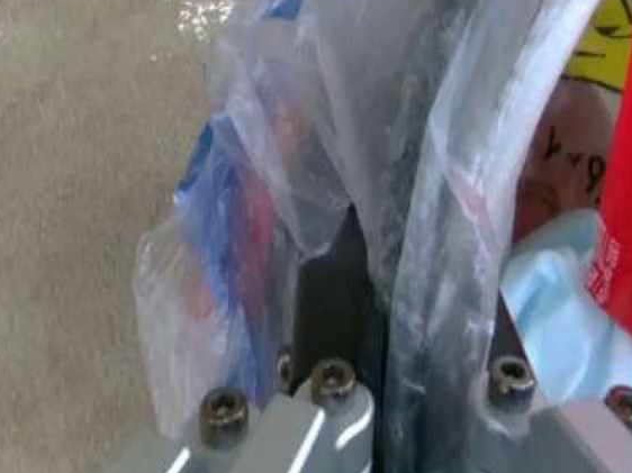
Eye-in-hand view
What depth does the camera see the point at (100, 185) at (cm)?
41.0
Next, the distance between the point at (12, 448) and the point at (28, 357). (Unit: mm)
48
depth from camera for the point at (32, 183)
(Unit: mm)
395
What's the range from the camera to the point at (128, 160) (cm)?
41.7
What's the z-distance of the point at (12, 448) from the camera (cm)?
38.4
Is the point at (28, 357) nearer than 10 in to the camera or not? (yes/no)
no
